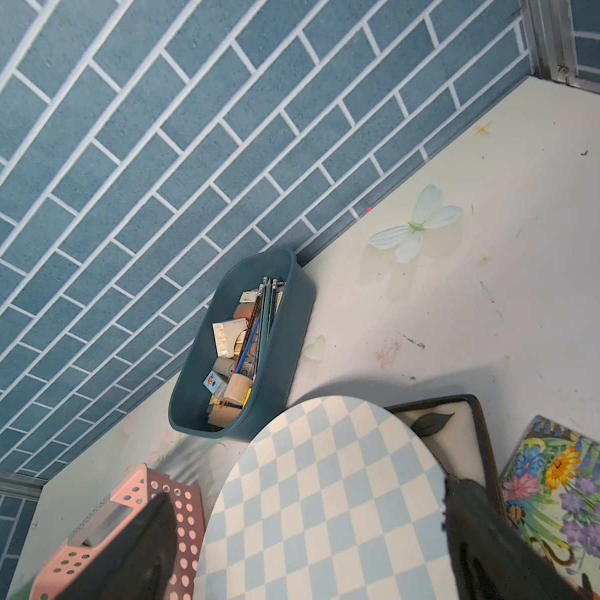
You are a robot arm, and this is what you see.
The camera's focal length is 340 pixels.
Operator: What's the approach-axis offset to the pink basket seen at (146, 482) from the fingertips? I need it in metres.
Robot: about 0.185 metres
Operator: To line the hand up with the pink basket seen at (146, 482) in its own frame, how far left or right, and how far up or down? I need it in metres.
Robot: 0.172 metres to the left, 0.230 metres down
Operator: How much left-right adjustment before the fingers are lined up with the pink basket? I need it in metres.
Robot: 0.172 metres to the left
